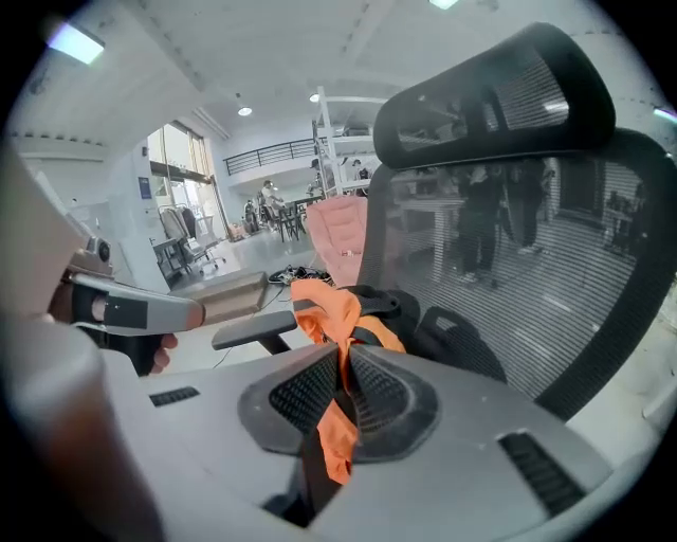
<question>Camera distance of the spot at pixel column 252, row 350 in feet? Just the number.</question>
<answer>3.6</answer>
<question>Looking at this photo, what's the depth of the spot at pixel column 256, row 172 in feet? Just the number.</question>
<answer>19.4</answer>
<question>How far from the camera would you say the spot at pixel column 346, row 262 is in feet? Just the number.</question>
<answer>3.8</answer>
<question>Nearer to camera: the spot at pixel column 329, row 266, or the spot at pixel column 276, row 121?</question>
<answer>spot at pixel column 329, row 266</answer>
<question>distance from the spot at pixel column 304, row 259 to the spot at pixel column 346, row 262 in feet? Just the number.</question>
<answer>3.7</answer>
<question>Could you tell me how far apart the spot at pixel column 276, row 121 and the spot at pixel column 252, row 350 really are in feet? Just the number.</question>
<answer>27.0</answer>
<question>I want to know how far the spot at pixel column 279, row 277 is from the spot at pixel column 329, row 266. (in feet) Just the number.</question>
<answer>3.6</answer>
<question>At what distance from the camera does the spot at pixel column 304, row 259 appear in feet? Just the number.</question>
<answer>7.0</answer>
